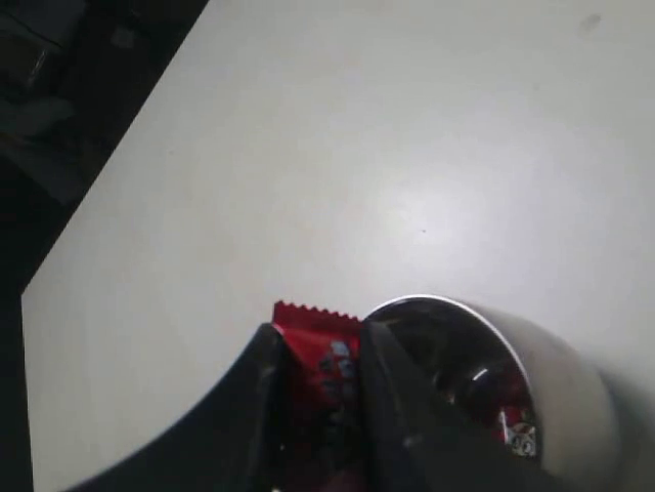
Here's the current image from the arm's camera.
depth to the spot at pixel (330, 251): 0.286 m
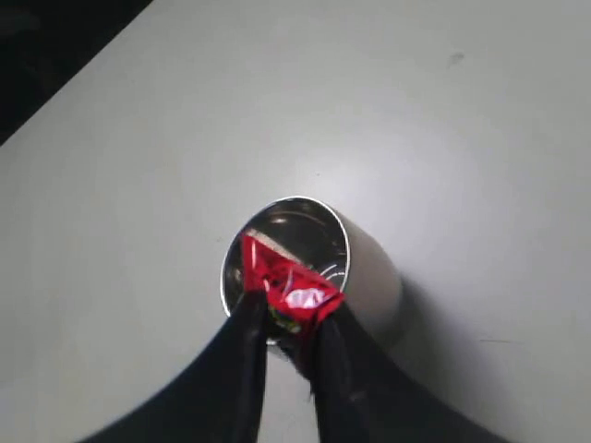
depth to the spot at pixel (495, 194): 0.244 m
